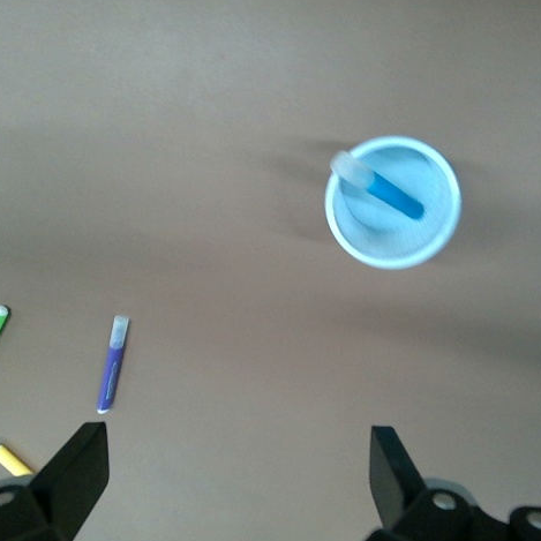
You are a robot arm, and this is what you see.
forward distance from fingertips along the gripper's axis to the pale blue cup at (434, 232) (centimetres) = 17.2
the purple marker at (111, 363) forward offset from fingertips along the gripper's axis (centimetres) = 34.0
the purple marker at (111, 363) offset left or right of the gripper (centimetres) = left: 17.1
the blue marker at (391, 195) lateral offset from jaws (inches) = right: 3.9
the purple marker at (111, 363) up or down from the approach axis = down
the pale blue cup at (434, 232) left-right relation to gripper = right
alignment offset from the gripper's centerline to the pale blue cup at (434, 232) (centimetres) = right: 13.1, up: 7.1
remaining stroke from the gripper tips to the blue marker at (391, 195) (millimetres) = 172
